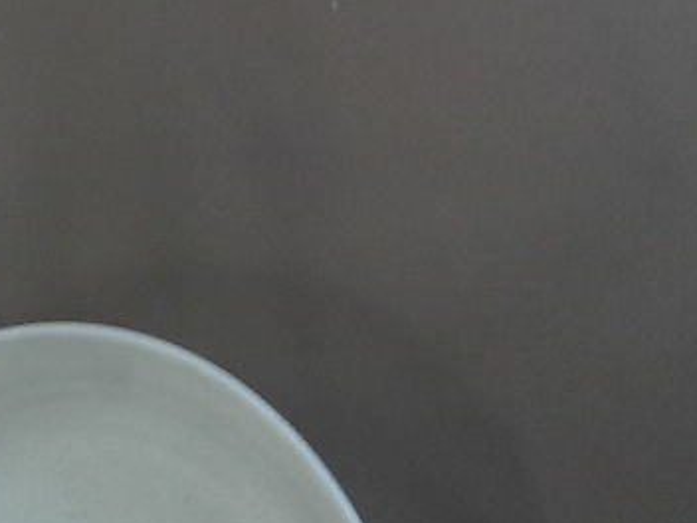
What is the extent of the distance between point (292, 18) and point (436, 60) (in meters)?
0.05

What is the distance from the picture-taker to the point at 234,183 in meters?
0.27

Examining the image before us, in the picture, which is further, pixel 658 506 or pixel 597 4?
pixel 597 4

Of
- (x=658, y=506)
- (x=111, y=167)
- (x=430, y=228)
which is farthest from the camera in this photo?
(x=111, y=167)

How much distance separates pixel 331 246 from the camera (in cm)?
25.6

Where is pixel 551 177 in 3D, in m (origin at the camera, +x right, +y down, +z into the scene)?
(0.053, -0.022, 0.246)

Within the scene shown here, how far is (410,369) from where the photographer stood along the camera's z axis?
245 millimetres

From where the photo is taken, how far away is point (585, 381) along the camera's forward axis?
0.23m

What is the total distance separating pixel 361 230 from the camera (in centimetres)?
25.5

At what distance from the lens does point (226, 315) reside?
259 mm

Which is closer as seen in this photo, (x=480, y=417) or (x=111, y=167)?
(x=480, y=417)

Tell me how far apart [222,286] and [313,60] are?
7.2cm

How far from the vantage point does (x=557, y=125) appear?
9.79 inches

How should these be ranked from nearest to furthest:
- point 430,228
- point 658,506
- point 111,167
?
1. point 658,506
2. point 430,228
3. point 111,167

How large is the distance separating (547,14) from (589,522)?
132 mm

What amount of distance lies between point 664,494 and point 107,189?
17.2 centimetres

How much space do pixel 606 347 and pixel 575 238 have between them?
28 mm

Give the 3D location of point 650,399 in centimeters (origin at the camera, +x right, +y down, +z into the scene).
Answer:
(7.2, 3.3, 23.2)

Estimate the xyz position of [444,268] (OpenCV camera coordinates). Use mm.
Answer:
(25, 2, 248)

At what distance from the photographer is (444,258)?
24.8 cm

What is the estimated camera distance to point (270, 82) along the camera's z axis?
269 millimetres

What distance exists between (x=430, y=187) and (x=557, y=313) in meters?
0.05

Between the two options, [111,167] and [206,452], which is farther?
[111,167]
